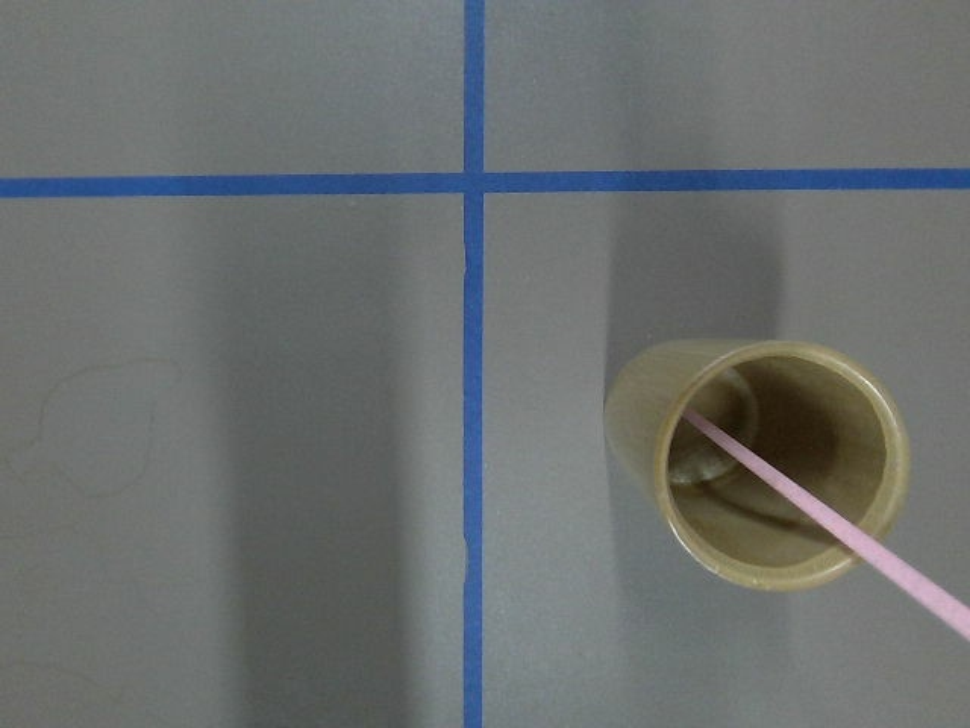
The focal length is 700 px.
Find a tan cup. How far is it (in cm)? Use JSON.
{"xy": [804, 405], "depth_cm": 29.0}
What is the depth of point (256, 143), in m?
0.356
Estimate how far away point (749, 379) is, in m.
0.338
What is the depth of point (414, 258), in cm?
35.6
